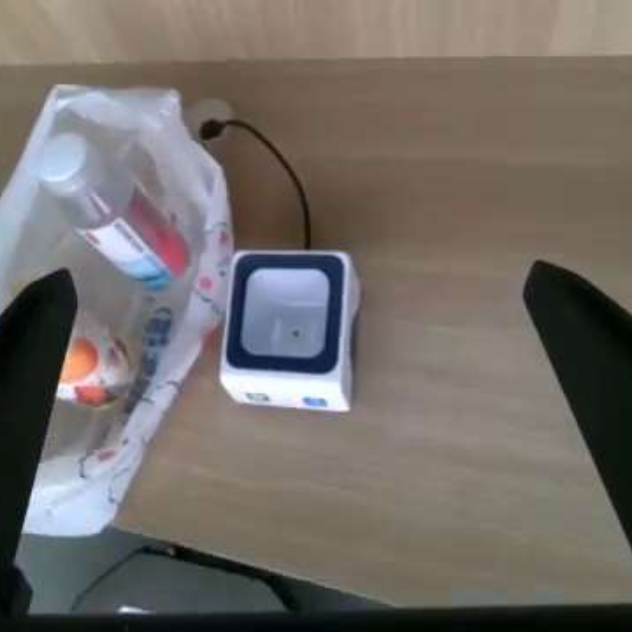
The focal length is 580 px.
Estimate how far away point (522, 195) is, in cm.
48.6
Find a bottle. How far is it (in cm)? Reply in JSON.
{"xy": [107, 208], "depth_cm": 39.2}
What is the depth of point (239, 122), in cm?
58.4
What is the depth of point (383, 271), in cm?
49.6
